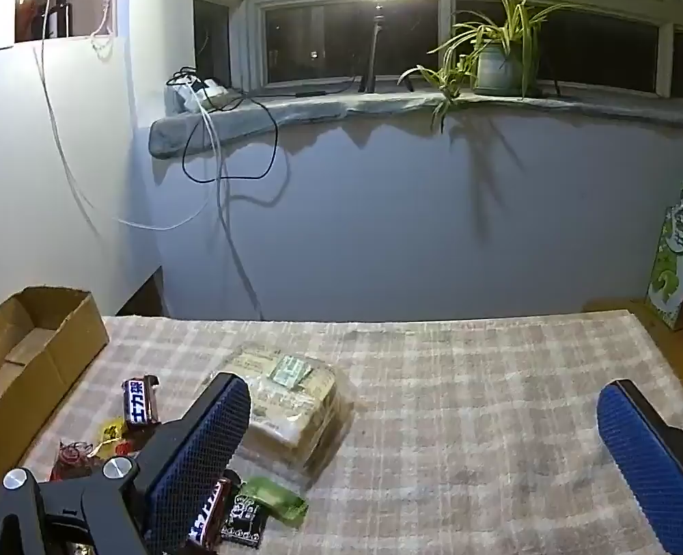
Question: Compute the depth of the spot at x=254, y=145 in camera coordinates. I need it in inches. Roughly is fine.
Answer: 30 inches

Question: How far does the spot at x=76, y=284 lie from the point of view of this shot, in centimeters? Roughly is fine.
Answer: 65 centimeters

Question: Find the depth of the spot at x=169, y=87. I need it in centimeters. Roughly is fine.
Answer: 86 centimeters

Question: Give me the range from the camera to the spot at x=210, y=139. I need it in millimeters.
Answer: 772 millimeters

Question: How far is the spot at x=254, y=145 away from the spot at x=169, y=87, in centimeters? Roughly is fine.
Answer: 32 centimeters

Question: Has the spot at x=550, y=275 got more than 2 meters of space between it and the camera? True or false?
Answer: false

